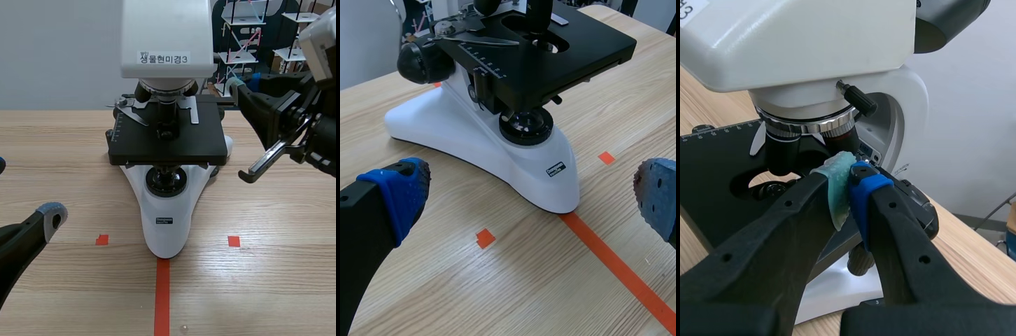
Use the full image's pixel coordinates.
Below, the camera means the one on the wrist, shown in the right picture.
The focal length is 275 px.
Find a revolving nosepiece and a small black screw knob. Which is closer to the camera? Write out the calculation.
Revolving nosepiece: pixel (805, 120), depth: about 15.7 cm
Small black screw knob: pixel (855, 97), depth: about 13.6 cm
Compare the depths: 13.6 < 15.7
Answer: small black screw knob
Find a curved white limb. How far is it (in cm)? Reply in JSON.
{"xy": [913, 112], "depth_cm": 22.3}
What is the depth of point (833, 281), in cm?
27.9
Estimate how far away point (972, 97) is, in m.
1.106
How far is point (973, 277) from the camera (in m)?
0.410
